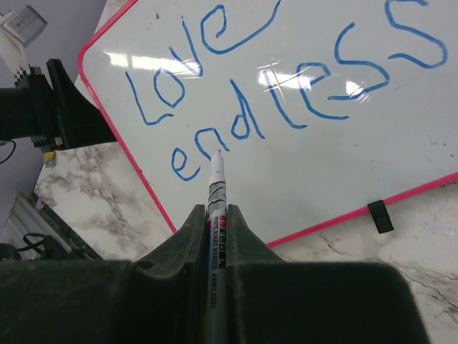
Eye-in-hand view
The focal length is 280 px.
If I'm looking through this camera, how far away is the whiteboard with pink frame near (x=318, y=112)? 237 mm
